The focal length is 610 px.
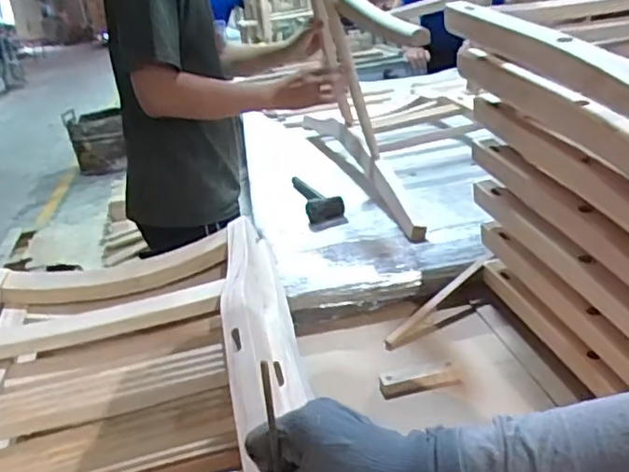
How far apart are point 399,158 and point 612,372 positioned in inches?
37.45

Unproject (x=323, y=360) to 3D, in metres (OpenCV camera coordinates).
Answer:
(0.014, 0.194, 0.947)

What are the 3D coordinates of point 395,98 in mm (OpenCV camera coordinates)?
(300, -511, 2261)

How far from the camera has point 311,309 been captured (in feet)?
3.551

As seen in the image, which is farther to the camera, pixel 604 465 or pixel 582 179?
pixel 582 179

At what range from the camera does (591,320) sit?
737 mm

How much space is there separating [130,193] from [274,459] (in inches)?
44.07

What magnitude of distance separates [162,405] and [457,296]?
1.930 feet

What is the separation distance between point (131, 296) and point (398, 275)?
0.450 m

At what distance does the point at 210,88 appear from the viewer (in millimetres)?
1217

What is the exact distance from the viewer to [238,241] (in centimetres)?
89.1

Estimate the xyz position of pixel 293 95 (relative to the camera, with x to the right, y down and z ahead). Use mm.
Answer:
(-43, -285, 1233)

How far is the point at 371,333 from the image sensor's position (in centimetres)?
101.3

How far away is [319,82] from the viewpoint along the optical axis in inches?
47.65

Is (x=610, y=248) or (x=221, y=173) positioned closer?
(x=610, y=248)

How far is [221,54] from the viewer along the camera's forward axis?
1.489 m

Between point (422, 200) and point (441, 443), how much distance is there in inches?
39.46

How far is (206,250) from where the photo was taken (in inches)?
37.07

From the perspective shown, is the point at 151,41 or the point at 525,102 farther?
the point at 151,41

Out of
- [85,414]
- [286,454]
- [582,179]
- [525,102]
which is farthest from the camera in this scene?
[525,102]

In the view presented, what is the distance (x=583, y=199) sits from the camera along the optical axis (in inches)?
27.43

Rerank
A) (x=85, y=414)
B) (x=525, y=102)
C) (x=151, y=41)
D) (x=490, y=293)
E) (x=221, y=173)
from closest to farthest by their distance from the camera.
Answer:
1. (x=85, y=414)
2. (x=525, y=102)
3. (x=490, y=293)
4. (x=151, y=41)
5. (x=221, y=173)

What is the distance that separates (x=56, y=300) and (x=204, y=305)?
0.291 m
